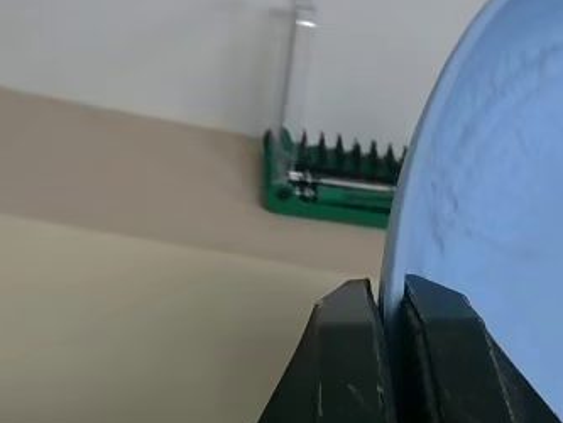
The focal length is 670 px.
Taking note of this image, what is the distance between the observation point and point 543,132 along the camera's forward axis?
13.4cm

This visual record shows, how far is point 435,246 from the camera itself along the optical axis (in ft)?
0.38

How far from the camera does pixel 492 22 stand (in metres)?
0.13

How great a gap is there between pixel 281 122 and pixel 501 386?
0.57 metres

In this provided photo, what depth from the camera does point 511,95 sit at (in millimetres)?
131

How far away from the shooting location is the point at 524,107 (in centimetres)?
13.3

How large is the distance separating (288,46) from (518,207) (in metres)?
0.49

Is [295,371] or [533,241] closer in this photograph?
[295,371]

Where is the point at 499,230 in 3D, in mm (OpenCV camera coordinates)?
(41, 4, 124)

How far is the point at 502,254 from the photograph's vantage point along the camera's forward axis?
123 mm

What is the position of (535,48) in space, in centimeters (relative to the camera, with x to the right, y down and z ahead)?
(5.2, -3.3, 13.5)

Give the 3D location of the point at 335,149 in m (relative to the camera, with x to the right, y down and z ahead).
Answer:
(0.051, -0.057, 0.626)

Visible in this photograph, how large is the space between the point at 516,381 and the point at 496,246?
5.7 centimetres

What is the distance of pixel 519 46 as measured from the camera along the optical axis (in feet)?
0.43

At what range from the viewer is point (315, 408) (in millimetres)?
68

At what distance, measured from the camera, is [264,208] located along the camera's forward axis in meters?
0.56

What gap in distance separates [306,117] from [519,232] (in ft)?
1.76
